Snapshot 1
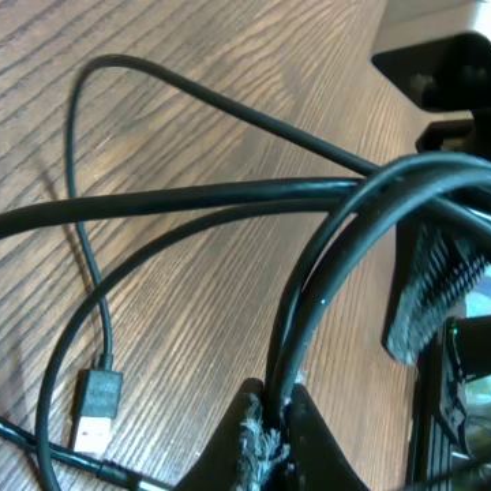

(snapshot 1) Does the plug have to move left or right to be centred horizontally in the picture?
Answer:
right
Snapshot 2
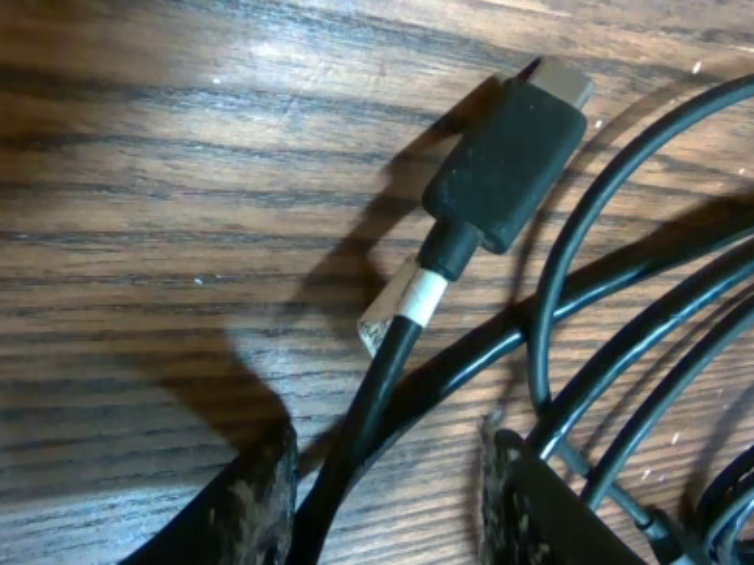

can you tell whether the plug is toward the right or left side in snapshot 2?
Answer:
right
